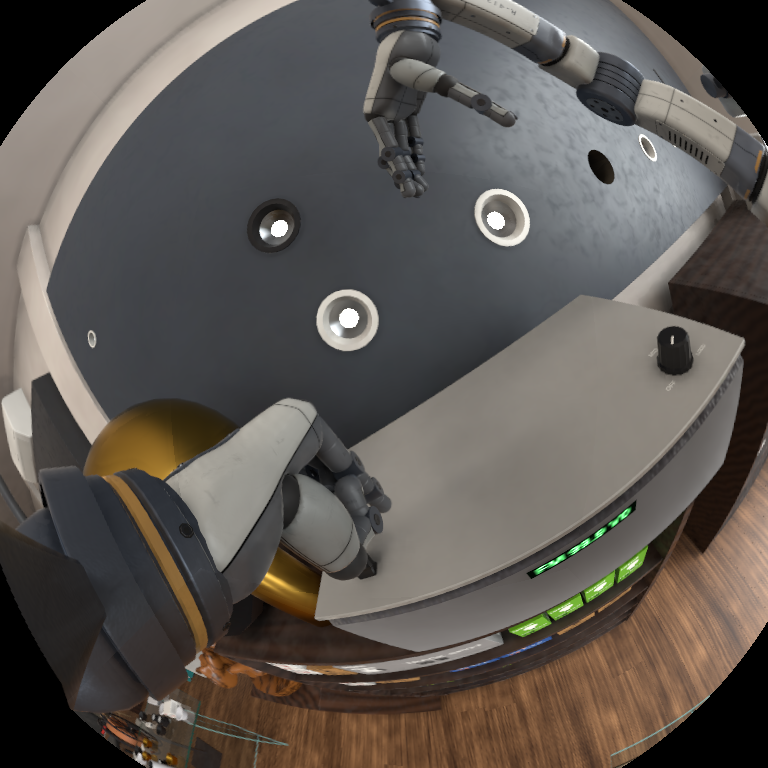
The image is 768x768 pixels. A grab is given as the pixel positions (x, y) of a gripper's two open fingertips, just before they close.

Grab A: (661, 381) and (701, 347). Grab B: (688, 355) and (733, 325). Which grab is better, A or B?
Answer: A

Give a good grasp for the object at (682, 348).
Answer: [[647, 360], [702, 356]]

